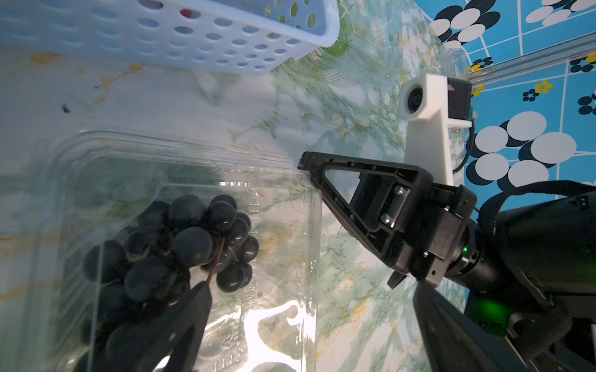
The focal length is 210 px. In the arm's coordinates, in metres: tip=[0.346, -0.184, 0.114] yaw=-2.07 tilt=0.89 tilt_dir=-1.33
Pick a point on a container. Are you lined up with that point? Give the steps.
Container: at (239, 36)
Going straight down, the gripper lands at: (244, 259)
Offset right in the picture ≈ -0.021 m
Offset up in the picture ≈ 0.124 m
Picture right, in the arm's axes = (cos(yaw), sin(yaw)) = (cos(-2.07), sin(-2.07)) = (-0.479, -0.878)
Picture up, in the arm's axes = (-sin(yaw), cos(yaw)) = (0.878, -0.479)
Move = offset right × picture right + offset up × picture up = -0.021 × (-0.479, -0.878) + 0.124 × (0.878, -0.479) = (0.119, -0.041) m
New position = tip + move = (0.346, -0.184) + (0.119, -0.041) = (0.465, -0.225) m
Distance to move = √(0.119² + (-0.041)²) = 0.126 m
Lined up (within 0.02 m)? 0.126 ≥ 0.02, so no
